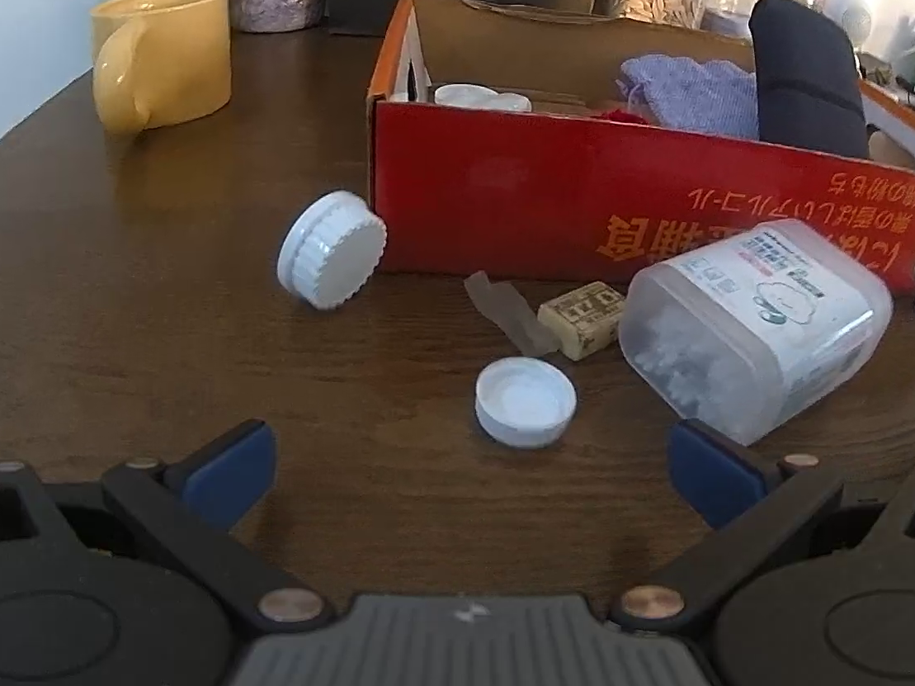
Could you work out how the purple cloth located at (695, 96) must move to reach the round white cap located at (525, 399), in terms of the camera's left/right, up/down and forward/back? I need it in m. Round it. left: 0.10 m; down: 0.13 m; back: 0.13 m
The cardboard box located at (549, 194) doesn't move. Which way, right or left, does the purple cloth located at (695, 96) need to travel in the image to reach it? left
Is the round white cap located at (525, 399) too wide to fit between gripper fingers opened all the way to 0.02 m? yes
